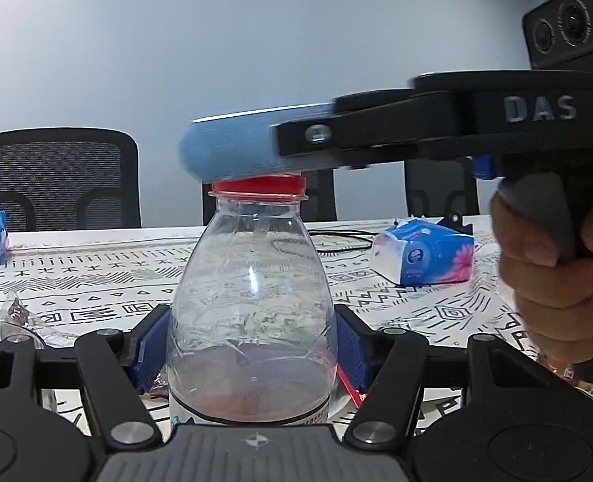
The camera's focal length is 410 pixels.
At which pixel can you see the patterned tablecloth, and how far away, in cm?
(97, 284), 50.3 cm
